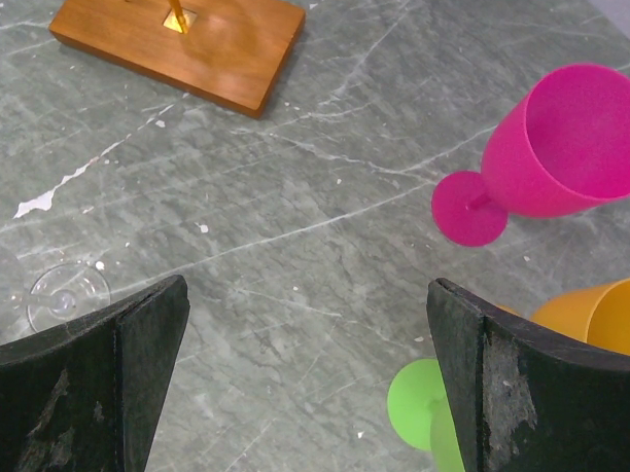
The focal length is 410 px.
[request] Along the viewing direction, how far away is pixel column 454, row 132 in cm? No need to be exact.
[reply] It's roughly 40cm from the lens.
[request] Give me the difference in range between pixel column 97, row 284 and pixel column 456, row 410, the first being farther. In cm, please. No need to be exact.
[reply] The gap is 23cm.
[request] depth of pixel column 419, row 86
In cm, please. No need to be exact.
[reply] 41cm, roughly.
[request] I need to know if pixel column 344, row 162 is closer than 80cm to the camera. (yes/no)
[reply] Yes.
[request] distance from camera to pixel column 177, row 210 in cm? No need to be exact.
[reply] The depth is 37cm.
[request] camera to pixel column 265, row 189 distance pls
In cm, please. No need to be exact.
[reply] Somewhere near 38cm.
